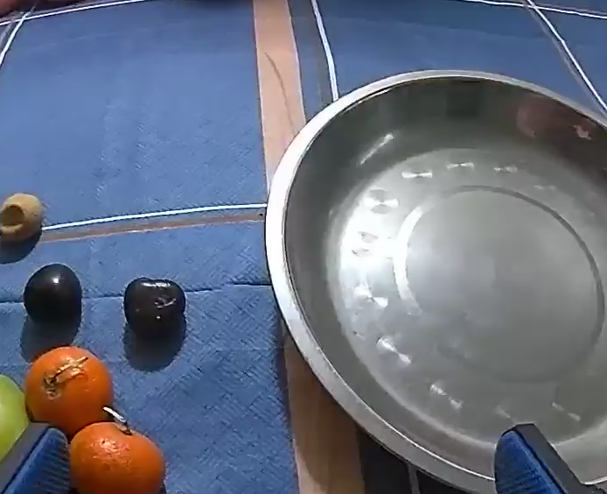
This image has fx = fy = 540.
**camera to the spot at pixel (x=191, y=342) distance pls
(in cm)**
22.2 cm.

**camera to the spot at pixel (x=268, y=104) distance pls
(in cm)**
30.4 cm.

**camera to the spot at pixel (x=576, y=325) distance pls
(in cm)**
23.6 cm.

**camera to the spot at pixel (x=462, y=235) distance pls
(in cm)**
26.3 cm.

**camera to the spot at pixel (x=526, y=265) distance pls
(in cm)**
25.5 cm.

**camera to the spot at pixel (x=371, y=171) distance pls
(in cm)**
27.7 cm.

